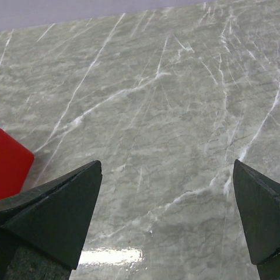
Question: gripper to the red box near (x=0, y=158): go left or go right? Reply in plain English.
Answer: For alignment with the red box near (x=0, y=158), the direction of travel is left.

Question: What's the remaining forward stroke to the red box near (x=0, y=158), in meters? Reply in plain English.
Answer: The along-axis distance from the fingertips to the red box near (x=0, y=158) works out to 0.055 meters.

